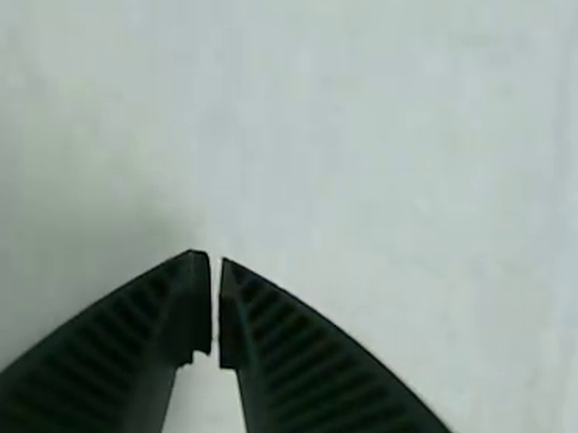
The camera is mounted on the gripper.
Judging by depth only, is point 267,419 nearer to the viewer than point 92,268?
yes

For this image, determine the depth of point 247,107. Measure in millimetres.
That's 146 mm.

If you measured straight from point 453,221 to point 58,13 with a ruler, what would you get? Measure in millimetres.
92 mm or so.

